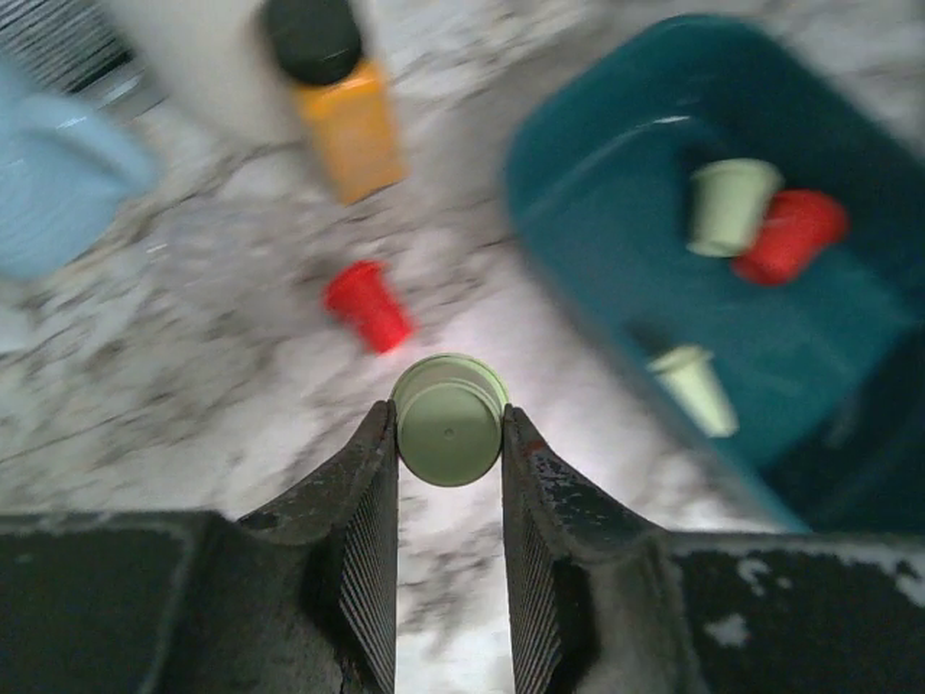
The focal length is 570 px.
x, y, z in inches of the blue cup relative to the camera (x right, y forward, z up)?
(-7.6, 10.6, 3.3)

